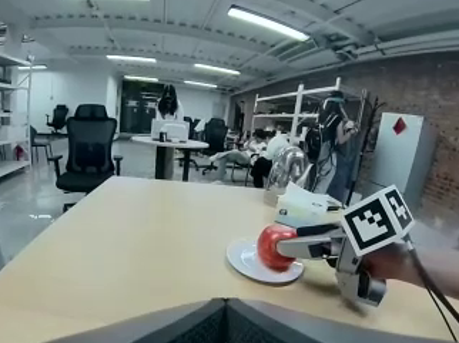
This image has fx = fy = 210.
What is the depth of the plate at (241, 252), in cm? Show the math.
Real size ~ 13.9 cm
Edges: (227, 248), (295, 280)
Apparent size = sqrt((295 - 227)**2 + (280 - 248)**2) = 75 px
Distance = focal length * real size / apparent size = 210 * 13.9 / 75 = 38.9 cm
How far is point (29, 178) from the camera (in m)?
2.586
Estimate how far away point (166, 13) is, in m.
2.680
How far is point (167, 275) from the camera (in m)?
0.331
